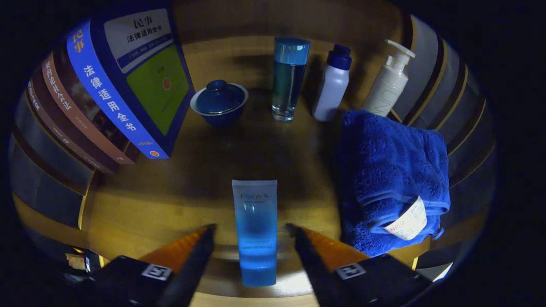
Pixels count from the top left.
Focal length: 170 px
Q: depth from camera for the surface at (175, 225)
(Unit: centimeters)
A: About 14.9 cm from the camera.
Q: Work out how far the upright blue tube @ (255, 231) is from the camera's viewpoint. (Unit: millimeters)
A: Estimated at 136 mm.
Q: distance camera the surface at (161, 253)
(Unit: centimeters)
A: Around 7.5 cm.
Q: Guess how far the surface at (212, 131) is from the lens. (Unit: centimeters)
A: That's 23.5 cm.
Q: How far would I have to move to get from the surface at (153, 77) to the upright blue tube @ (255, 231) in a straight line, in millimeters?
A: It comes to 230 mm.
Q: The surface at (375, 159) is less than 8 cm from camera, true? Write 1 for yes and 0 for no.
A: 0
